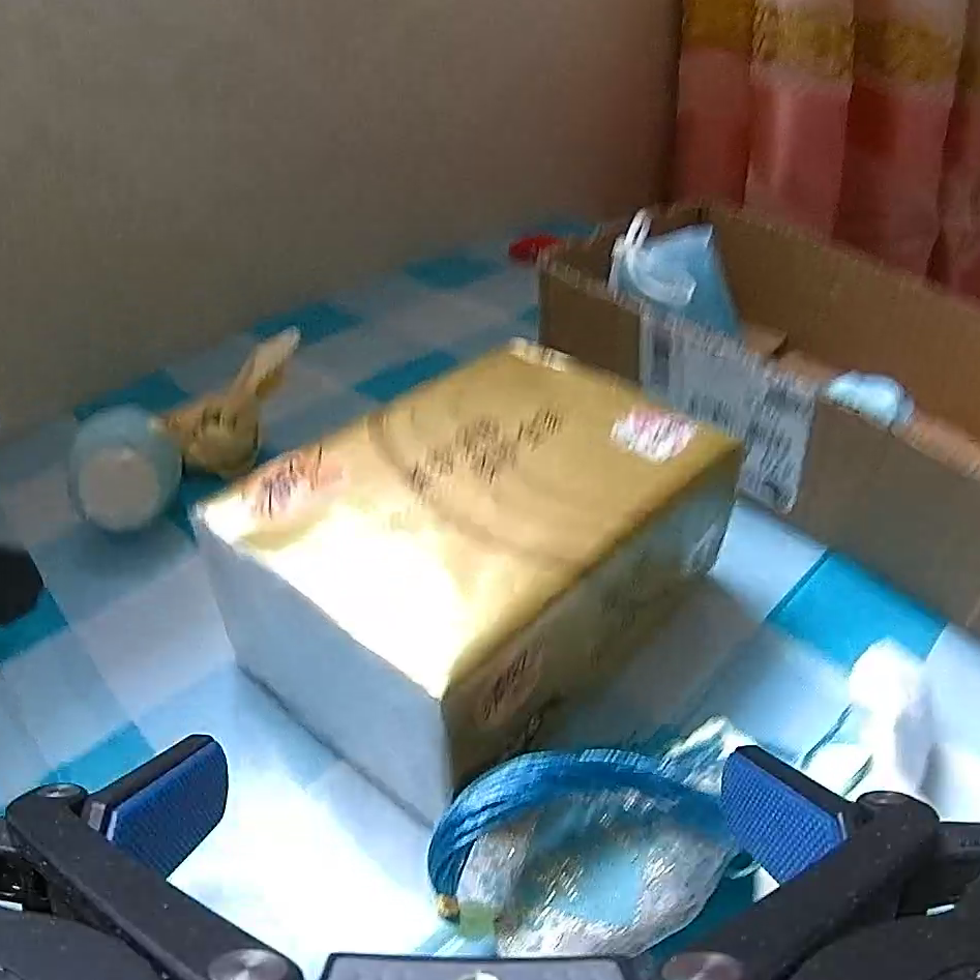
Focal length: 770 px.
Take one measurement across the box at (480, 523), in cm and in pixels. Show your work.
Actual size ~ 14.2 cm
Edge pixels: (279, 697), (636, 389)
Size in the image = sqrt((636 - 279)**2 + (697 - 389)**2) = 472 px
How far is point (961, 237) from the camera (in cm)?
59.7
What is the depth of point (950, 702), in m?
0.216
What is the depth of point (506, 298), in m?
0.438
